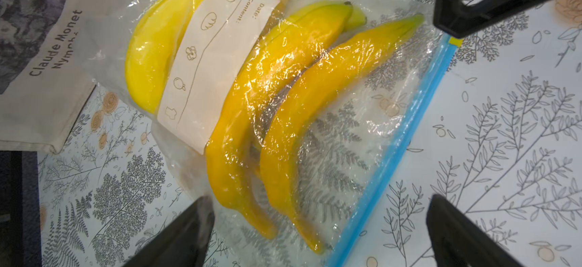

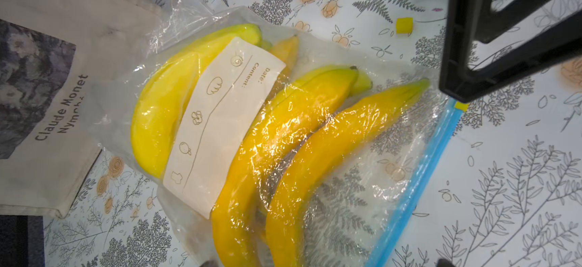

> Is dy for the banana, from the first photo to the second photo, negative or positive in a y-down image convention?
positive
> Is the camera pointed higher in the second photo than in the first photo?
yes
